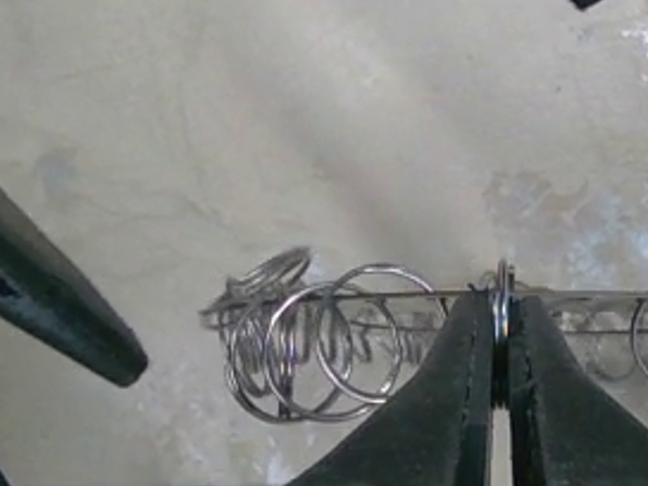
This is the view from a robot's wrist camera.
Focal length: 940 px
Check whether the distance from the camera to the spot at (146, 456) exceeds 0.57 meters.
no
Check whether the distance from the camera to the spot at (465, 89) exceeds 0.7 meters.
no
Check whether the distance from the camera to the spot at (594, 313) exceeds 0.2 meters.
yes
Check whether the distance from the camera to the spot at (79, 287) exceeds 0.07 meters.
yes
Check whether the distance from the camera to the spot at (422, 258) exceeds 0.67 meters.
no
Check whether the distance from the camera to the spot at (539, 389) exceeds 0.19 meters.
no
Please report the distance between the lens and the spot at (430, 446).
0.086 meters
